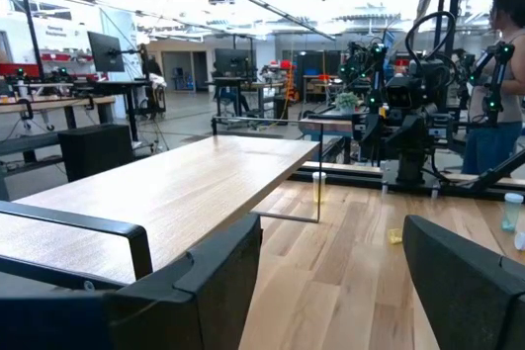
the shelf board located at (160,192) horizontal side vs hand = left
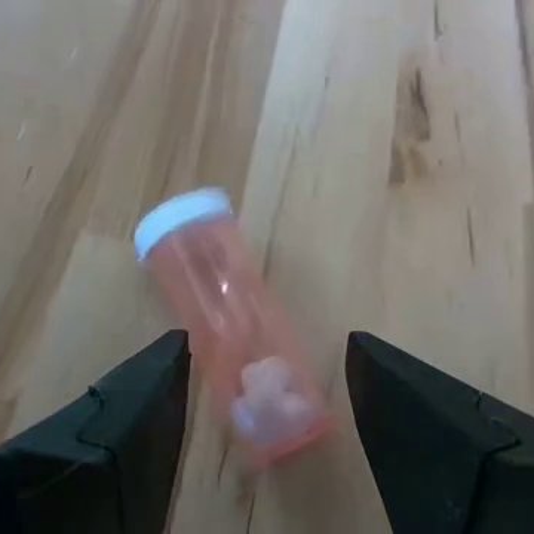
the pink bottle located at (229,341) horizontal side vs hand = left
